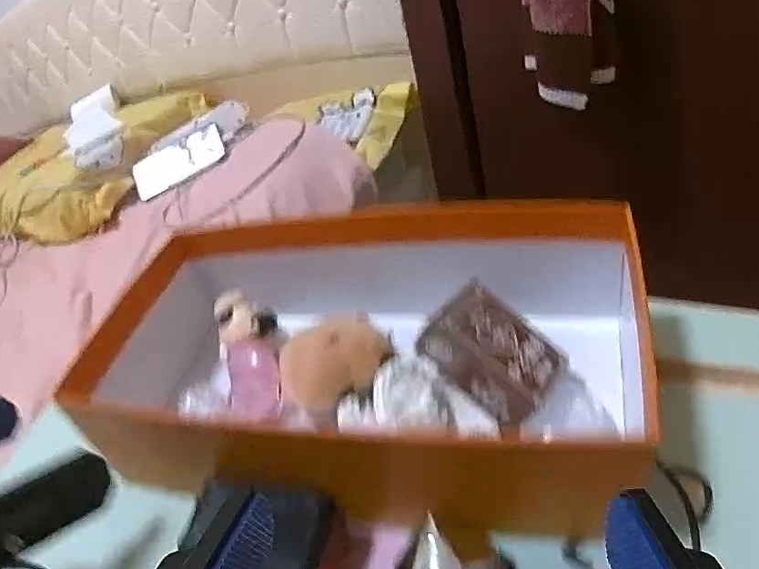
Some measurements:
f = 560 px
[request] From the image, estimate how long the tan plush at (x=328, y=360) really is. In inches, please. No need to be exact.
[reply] around 2 inches
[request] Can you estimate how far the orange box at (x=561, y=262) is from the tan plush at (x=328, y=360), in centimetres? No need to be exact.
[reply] around 11 centimetres
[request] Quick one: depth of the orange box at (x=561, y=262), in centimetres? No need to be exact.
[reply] around 25 centimetres
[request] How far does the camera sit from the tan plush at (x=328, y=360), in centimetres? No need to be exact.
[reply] around 24 centimetres
